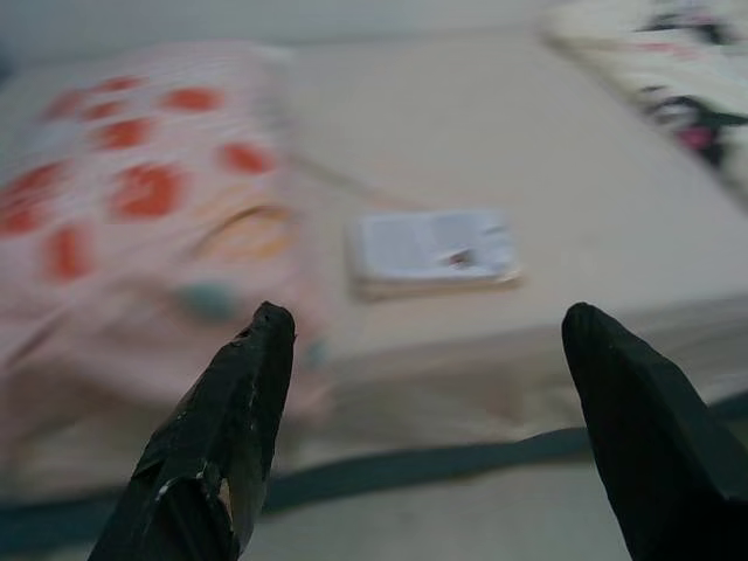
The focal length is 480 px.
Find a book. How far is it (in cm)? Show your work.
Pixel: (406, 254)
Opposite edges: (351, 258), (513, 244)
Size in pixels = sqrt((513 - 351)^2 + (258 - 244)^2) = 163 px
Actual size ≈ 20.3 cm
Distance = focal length * actual size / size in pixels = 480 * 20.3 / 163 = 59.8 cm
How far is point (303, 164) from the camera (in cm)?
76.1
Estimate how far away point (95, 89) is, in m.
0.58
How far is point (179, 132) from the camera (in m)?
0.50
